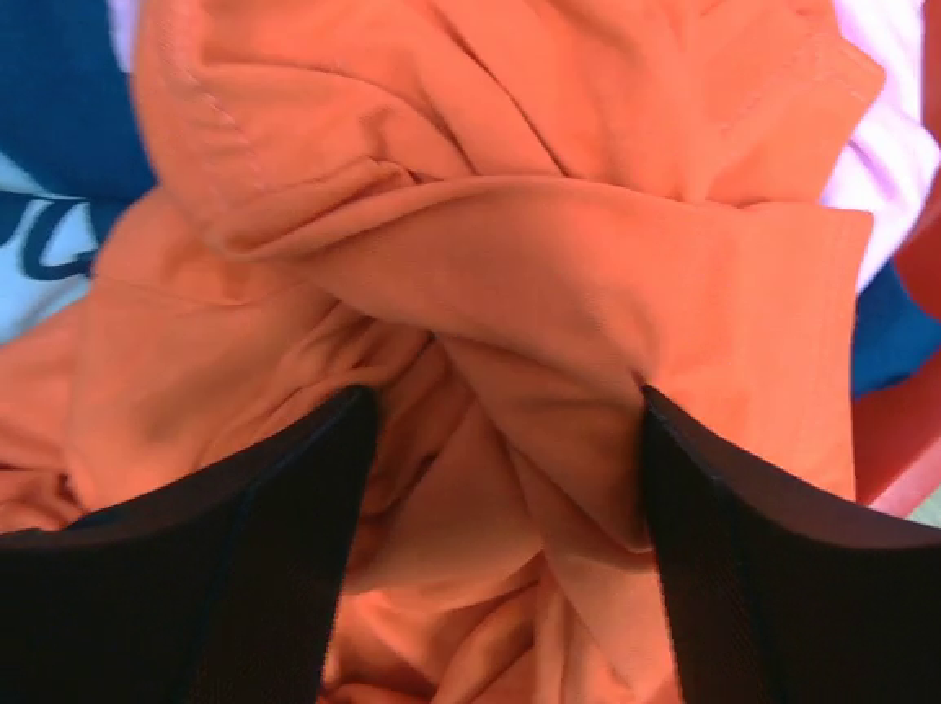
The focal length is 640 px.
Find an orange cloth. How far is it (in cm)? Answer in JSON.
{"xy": [494, 173], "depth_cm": 12.5}
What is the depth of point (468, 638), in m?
0.158
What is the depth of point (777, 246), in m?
0.156
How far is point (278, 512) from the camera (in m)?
0.095
